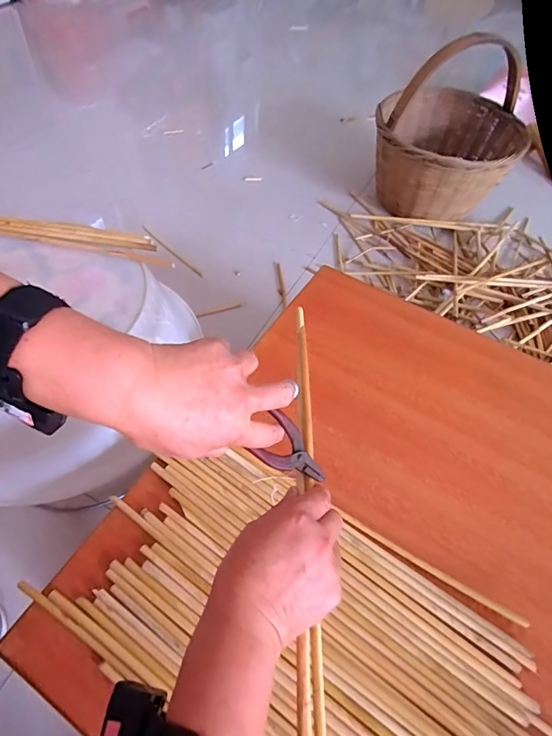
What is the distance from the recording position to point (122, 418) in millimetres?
260

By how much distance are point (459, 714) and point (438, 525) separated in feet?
0.584

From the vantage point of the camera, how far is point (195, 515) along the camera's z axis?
48.5cm

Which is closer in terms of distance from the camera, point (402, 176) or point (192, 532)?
point (192, 532)

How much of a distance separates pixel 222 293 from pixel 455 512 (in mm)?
744

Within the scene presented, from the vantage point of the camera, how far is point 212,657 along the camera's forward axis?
25.5 centimetres

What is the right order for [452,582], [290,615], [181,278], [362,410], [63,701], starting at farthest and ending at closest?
[181,278] > [362,410] > [452,582] > [63,701] > [290,615]

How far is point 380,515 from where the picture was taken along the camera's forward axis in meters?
0.511

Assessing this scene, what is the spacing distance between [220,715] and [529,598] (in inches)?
15.68

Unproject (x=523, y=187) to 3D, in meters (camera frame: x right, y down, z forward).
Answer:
(0.851, -0.621, 1.432)

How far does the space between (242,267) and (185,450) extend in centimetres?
89.2

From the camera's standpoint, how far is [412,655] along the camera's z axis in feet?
1.381

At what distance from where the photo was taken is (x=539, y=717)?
15.58 inches

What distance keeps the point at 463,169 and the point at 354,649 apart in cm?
109.8

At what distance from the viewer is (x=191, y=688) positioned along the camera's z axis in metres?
0.245

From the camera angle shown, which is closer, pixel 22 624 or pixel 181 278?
pixel 22 624

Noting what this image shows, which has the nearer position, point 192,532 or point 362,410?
point 192,532

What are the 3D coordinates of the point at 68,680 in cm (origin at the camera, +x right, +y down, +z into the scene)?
(-19.7, 29.6, 39.5)

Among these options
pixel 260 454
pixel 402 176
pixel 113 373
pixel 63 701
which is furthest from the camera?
pixel 402 176

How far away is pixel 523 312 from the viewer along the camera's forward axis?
1.014m

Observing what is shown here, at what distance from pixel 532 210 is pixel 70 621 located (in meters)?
1.619

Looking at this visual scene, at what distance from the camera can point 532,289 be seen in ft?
3.544

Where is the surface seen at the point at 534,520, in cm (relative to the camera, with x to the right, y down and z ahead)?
(31.9, 18.9, 51.6)
